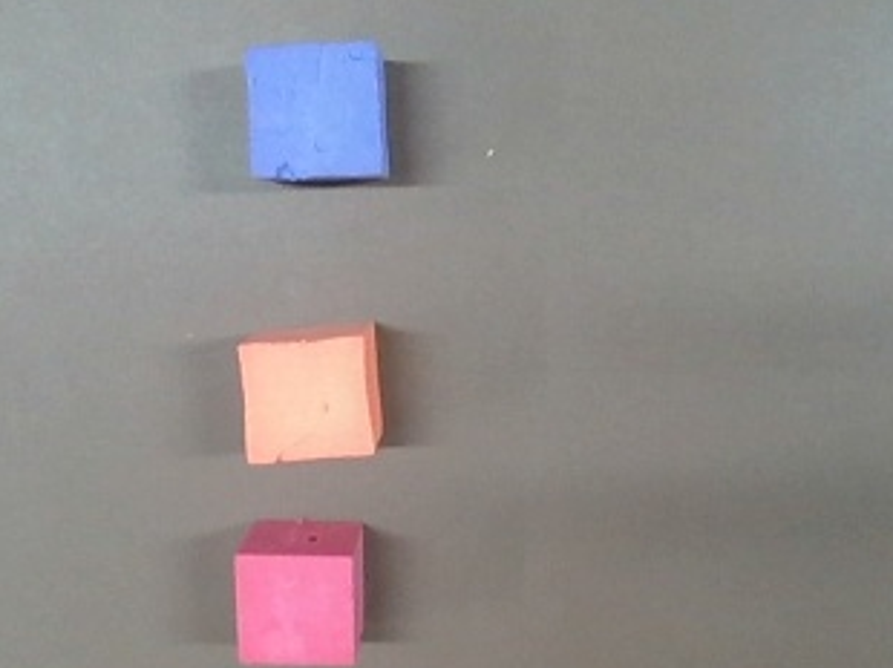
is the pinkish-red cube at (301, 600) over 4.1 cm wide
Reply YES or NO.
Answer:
YES.
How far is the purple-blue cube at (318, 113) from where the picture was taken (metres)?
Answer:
0.511 m.
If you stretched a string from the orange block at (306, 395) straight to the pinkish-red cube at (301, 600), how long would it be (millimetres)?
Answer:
105 mm.
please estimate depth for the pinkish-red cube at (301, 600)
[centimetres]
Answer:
56.3 cm.
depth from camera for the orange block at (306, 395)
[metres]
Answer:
0.536 m.
